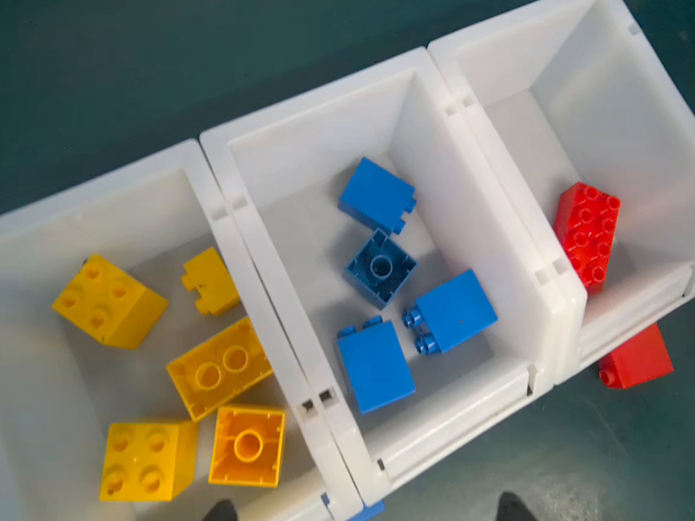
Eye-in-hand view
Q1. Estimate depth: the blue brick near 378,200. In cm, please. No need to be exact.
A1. 26 cm.

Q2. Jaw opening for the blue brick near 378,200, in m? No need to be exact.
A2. 0.04 m.

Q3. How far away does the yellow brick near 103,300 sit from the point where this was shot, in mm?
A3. 202 mm.

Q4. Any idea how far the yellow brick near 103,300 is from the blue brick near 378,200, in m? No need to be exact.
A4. 0.16 m.

